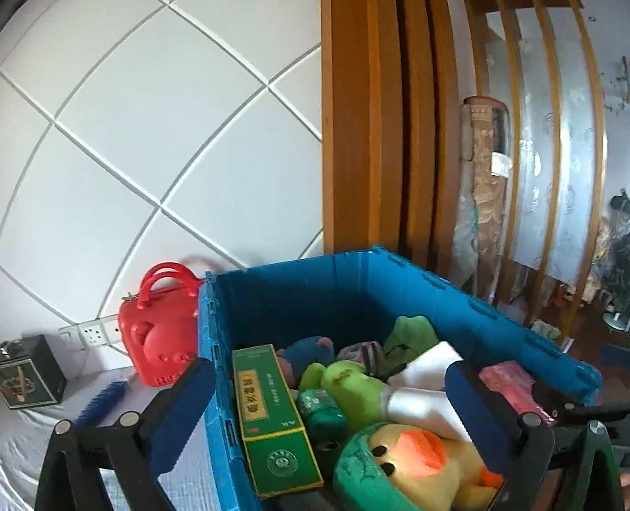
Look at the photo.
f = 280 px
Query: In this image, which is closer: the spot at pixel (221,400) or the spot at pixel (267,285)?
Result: The spot at pixel (221,400) sits closer.
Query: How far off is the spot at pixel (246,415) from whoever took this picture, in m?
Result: 0.209 m, roughly.
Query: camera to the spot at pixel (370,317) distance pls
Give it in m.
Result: It's roughly 0.663 m from the lens.
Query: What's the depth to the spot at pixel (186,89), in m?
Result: About 0.546 m from the camera.
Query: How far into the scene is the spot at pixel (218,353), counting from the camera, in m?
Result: Approximately 0.289 m.
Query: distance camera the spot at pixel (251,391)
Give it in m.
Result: Depth: 0.243 m.
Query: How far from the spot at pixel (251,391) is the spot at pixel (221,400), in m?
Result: About 0.035 m apart.
